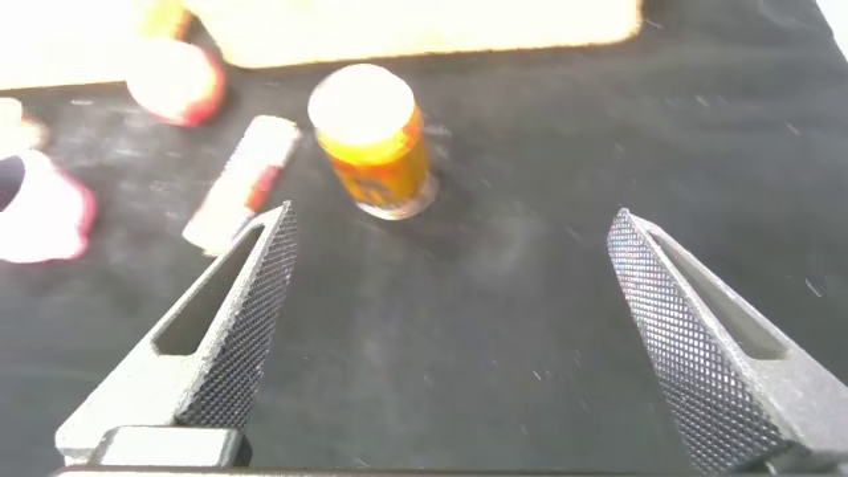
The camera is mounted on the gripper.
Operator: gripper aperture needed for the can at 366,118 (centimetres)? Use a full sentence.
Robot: To grasp the can at 366,118, the gripper must open about 6.4 cm.
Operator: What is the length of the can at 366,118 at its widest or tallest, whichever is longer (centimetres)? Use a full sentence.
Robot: The length of the can at 366,118 is about 11.3 cm.
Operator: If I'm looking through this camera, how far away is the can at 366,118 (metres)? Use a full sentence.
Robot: The distance between the lens and the can at 366,118 is 0.263 m.
